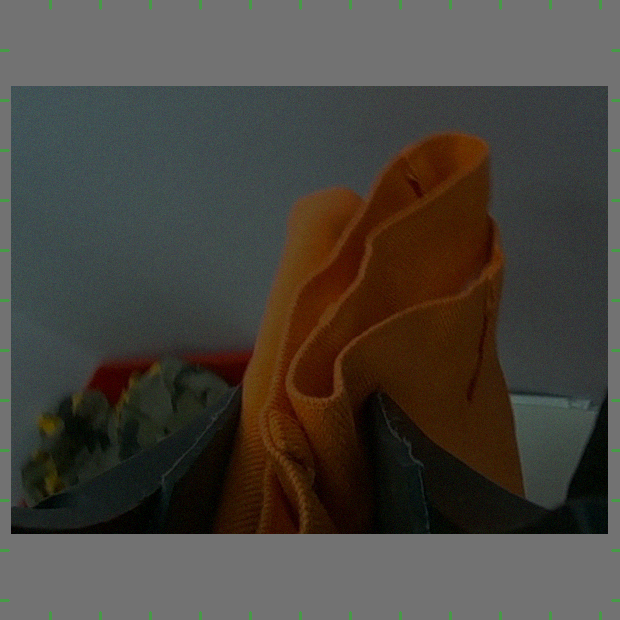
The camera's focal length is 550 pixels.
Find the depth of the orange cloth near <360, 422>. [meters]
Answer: 0.121 m
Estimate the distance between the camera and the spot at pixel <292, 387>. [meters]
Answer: 0.114 m
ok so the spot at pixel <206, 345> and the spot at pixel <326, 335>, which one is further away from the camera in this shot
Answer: the spot at pixel <206, 345>
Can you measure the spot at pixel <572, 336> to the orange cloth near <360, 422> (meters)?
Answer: 0.318 m
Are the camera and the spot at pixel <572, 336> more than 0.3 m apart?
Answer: yes
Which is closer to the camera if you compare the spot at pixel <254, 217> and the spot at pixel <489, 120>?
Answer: the spot at pixel <489, 120>
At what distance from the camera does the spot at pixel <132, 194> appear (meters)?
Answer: 0.456 m
